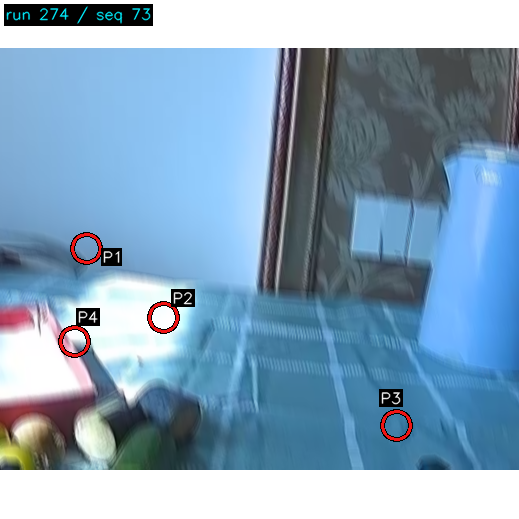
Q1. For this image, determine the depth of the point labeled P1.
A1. 96.1 cm

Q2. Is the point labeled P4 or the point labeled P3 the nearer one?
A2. The point labeled P3

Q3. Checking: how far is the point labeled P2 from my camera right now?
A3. 64.2 cm

